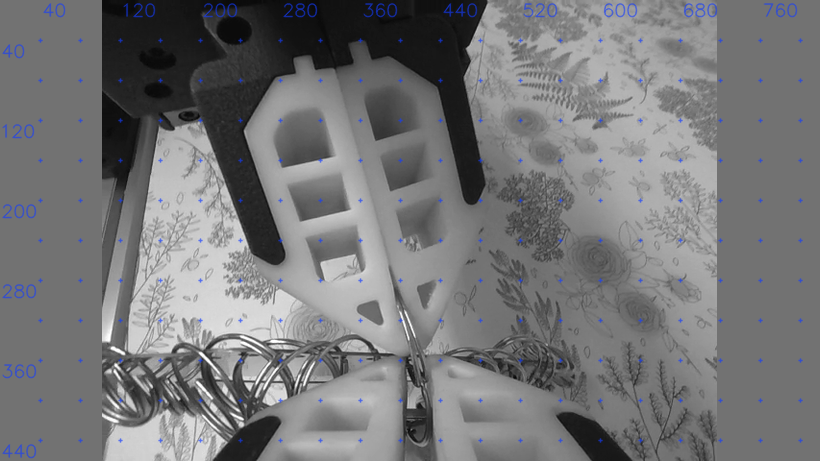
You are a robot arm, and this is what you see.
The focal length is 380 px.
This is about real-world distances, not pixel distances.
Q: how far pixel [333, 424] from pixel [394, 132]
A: 6.4 centimetres
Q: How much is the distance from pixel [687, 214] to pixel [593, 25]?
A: 28.5 centimetres
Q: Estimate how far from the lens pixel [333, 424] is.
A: 7.2 centimetres
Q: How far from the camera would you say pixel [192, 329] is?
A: 22.7 centimetres
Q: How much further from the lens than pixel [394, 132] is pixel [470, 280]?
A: 16.0 centimetres
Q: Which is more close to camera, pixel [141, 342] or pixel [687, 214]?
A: pixel [141, 342]
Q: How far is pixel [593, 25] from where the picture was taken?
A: 44.8 centimetres
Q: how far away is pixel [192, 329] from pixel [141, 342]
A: 2.9 centimetres
